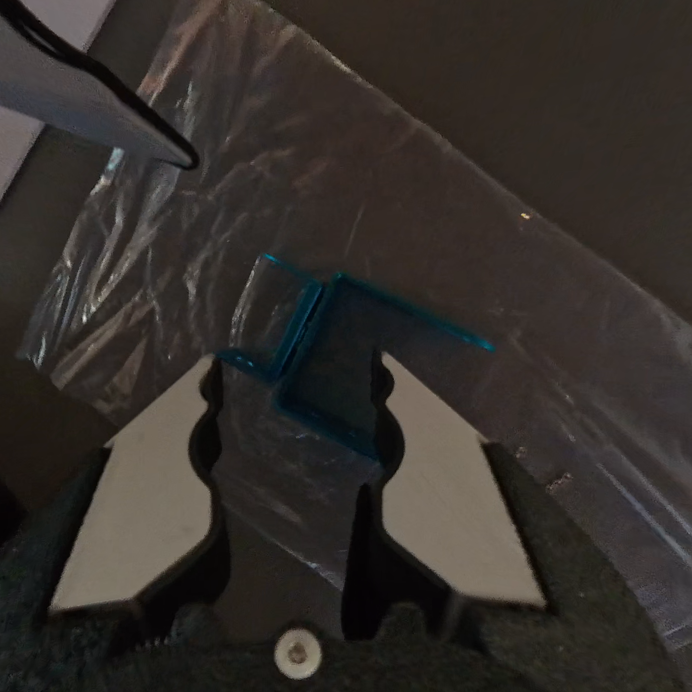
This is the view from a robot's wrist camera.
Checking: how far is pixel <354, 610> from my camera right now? 7.2 in
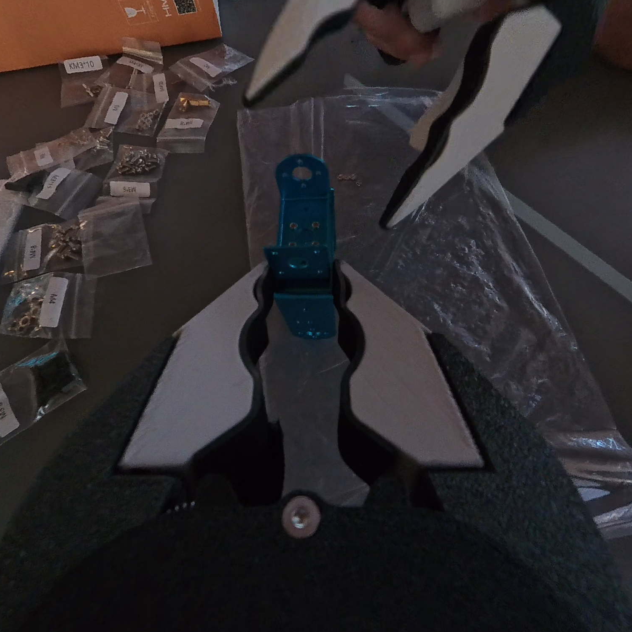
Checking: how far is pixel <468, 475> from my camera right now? 2.5 in
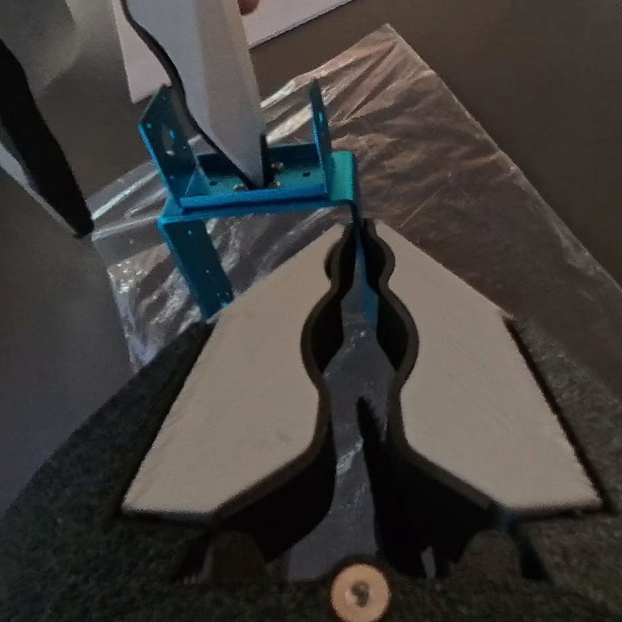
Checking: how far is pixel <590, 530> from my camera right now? 2.3 in
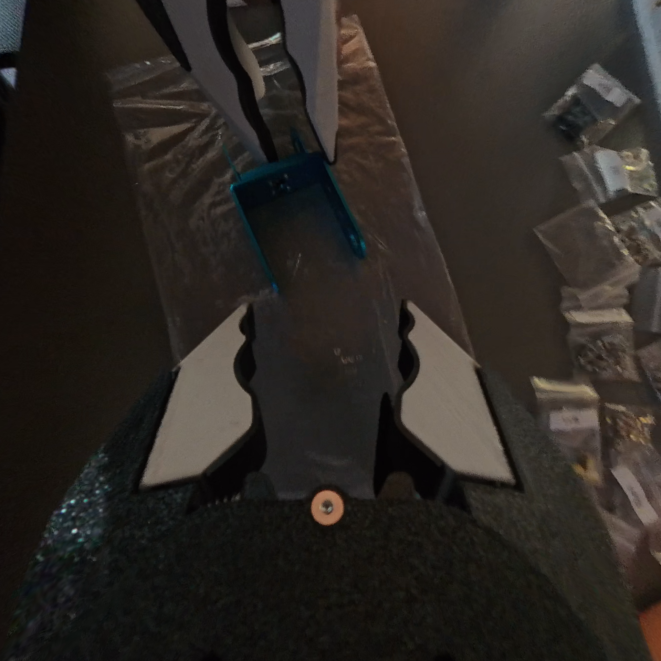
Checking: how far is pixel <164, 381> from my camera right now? 3.3 in
